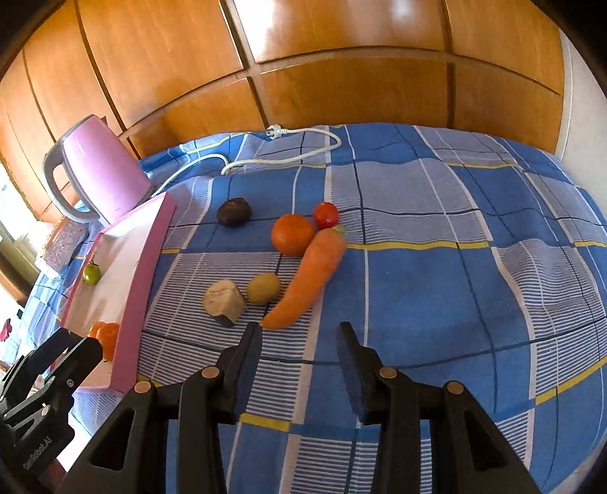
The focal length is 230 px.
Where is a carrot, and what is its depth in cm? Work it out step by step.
Pixel: (325, 251)
Endpoints: (294, 275), (321, 292)
Size in pixels = √((321 − 294)² + (292 − 275)²) = 32 px
Physical size ≈ 2.4 cm
Distance = focal length × physical size ÷ size in pixels = 230 × 2.4 ÷ 32 = 17.2 cm
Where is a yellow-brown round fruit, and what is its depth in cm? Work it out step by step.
Pixel: (264, 287)
Endpoints: (246, 288), (280, 288)
Size in pixels = 280 − 246 = 34 px
Physical size ≈ 2.8 cm
Distance = focal length × physical size ÷ size in pixels = 230 × 2.8 ÷ 34 = 18.9 cm
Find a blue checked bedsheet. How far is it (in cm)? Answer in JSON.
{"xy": [470, 273], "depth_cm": 16.2}
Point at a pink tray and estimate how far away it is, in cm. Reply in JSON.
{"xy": [127, 249], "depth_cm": 30.2}
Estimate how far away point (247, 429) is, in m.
0.127
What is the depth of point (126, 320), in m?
0.171
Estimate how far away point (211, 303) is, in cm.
17.6
